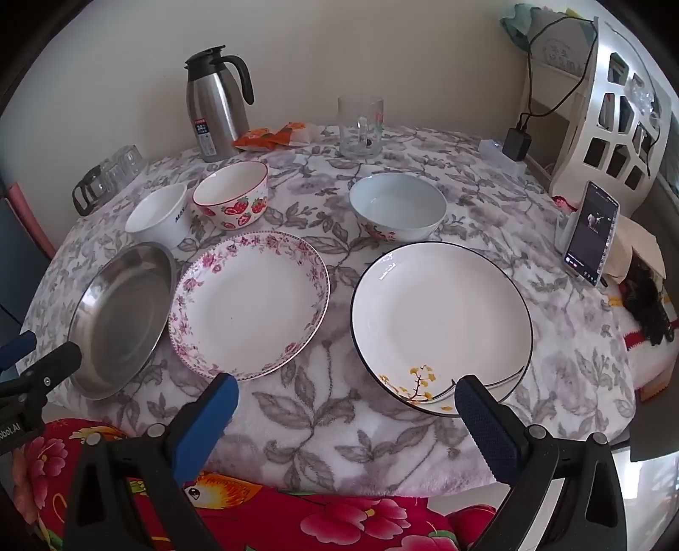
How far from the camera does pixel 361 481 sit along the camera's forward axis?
17.4 centimetres

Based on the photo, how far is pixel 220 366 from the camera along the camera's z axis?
22.6 cm

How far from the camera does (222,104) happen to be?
1.268ft

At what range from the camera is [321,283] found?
0.257 m

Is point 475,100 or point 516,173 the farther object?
point 475,100

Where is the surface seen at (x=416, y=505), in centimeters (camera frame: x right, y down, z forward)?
(5.9, 16.8, 15.7)

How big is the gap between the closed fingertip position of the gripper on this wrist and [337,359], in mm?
108

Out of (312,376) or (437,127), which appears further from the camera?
(437,127)

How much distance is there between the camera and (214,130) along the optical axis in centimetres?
41.9

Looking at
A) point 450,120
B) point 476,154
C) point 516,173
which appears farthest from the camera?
point 450,120

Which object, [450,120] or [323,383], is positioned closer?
[323,383]

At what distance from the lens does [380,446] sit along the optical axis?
19.1 centimetres

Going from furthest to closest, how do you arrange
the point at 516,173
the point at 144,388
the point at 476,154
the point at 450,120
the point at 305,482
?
the point at 450,120
the point at 476,154
the point at 516,173
the point at 144,388
the point at 305,482

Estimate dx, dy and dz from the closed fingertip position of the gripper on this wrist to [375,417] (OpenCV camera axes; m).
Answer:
(0.025, 0.064, 0.076)

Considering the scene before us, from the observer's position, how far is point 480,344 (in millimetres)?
231

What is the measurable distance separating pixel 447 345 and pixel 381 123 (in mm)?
396

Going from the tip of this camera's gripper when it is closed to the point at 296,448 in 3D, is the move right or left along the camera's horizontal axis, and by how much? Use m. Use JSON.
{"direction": "left", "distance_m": 0.042}

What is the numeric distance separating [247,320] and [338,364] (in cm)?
10.4

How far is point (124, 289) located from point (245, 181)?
0.848ft

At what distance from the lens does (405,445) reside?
189 millimetres

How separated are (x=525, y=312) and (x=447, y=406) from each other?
0.129 metres

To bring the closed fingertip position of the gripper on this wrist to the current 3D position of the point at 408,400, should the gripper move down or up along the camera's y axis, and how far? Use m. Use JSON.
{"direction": "down", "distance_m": 0.043}

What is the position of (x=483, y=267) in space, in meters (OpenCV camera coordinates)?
(0.154, -0.035, 0.259)

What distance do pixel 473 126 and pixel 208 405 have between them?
2.558 ft

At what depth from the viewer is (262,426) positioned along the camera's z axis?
202 millimetres

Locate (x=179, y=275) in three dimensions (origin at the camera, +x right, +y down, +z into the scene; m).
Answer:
(-0.221, -0.031, 0.301)

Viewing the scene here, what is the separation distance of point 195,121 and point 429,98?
1.812 ft
